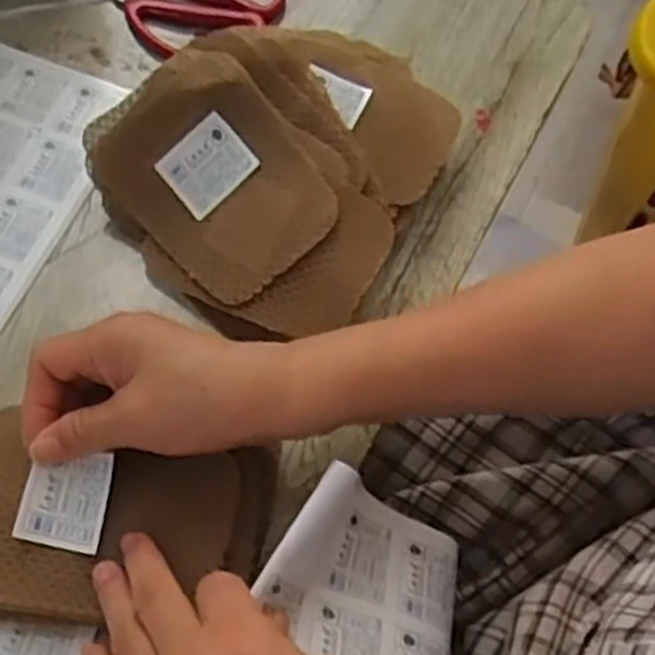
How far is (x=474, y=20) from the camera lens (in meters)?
0.593

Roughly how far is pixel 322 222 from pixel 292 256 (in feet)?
0.076

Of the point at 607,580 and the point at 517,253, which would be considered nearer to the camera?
the point at 607,580

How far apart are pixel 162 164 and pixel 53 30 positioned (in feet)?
0.553

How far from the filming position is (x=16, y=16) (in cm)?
55.9

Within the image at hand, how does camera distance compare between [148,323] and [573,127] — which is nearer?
[148,323]

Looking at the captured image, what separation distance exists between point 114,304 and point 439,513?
0.211 meters

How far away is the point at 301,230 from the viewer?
17.55 inches

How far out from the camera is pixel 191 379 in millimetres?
352

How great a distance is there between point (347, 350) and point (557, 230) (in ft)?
2.951

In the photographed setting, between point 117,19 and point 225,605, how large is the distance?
16.12 inches

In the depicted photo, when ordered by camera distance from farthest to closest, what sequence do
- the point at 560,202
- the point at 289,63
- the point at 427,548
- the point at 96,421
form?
the point at 560,202 → the point at 289,63 → the point at 427,548 → the point at 96,421

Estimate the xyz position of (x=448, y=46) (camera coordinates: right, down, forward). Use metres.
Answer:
(0.078, -0.185, 0.577)

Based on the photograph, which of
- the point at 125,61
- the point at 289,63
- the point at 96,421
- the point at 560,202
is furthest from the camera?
the point at 560,202

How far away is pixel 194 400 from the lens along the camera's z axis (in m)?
0.352

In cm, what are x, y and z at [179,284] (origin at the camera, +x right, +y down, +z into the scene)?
(-8.2, -2.4, 46.3)

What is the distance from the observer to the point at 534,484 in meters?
0.458

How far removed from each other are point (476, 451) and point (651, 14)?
499mm

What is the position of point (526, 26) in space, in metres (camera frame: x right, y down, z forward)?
(0.131, -0.201, 0.588)

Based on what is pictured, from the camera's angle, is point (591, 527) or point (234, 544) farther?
point (591, 527)

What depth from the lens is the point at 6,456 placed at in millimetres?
393

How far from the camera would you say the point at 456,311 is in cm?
38.3

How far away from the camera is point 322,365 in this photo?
36.6cm
